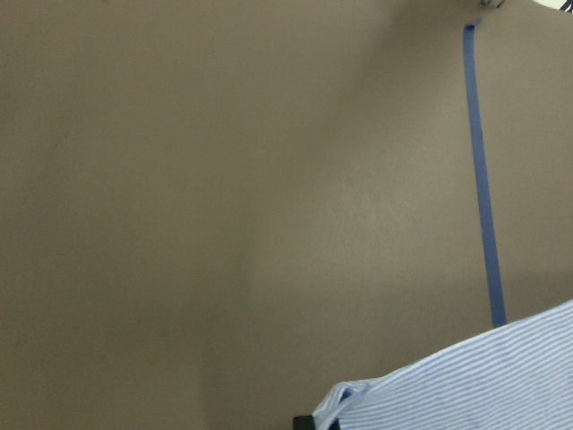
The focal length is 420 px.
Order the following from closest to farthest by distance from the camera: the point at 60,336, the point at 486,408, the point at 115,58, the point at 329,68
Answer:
the point at 60,336, the point at 486,408, the point at 115,58, the point at 329,68

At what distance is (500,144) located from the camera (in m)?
0.311

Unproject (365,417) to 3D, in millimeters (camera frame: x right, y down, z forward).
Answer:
(39, 99, 207)

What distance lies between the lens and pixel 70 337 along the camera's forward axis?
0.669ft

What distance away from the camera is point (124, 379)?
202 mm

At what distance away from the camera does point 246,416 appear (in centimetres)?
20.7

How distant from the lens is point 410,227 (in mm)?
268

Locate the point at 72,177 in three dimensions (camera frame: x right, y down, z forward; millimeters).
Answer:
(-120, -22, 234)

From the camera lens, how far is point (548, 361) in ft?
0.803

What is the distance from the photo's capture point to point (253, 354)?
0.717 feet

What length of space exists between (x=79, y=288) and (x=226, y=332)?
7.8 centimetres

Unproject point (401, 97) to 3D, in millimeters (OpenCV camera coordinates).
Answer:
(85, -89, 308)

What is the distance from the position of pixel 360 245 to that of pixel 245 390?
0.106m

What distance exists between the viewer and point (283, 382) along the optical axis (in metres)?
0.216

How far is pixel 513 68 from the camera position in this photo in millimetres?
346

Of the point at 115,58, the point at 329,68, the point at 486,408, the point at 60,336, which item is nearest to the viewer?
the point at 60,336

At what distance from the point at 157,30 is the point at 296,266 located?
187 millimetres

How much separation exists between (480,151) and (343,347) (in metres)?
0.179

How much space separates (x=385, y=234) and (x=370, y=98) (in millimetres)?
104

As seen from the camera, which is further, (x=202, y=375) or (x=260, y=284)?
(x=260, y=284)

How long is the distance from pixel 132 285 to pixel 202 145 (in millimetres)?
94

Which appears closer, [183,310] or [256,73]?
[183,310]

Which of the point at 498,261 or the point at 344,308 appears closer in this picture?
the point at 344,308
